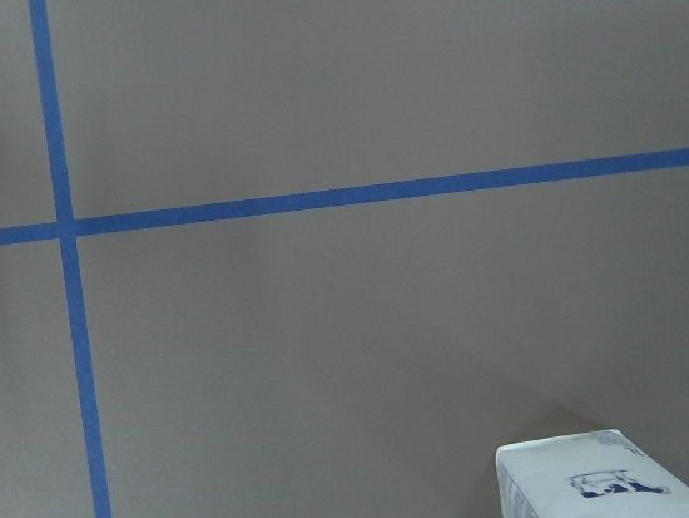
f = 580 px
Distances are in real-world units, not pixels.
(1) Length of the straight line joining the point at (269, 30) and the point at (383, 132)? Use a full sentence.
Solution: Taking depth into account, the point at (269, 30) and the point at (383, 132) are 8.9 cm apart.
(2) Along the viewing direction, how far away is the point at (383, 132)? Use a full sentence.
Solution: The camera is separated from the point at (383, 132) by 34.3 cm.
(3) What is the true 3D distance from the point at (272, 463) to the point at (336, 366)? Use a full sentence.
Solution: distance from the point at (272, 463) to the point at (336, 366) is roughly 7.0 cm
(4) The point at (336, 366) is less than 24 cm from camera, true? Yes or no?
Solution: No
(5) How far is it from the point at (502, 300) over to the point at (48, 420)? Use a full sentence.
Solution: Between the point at (502, 300) and the point at (48, 420), the distance is 28.3 cm.
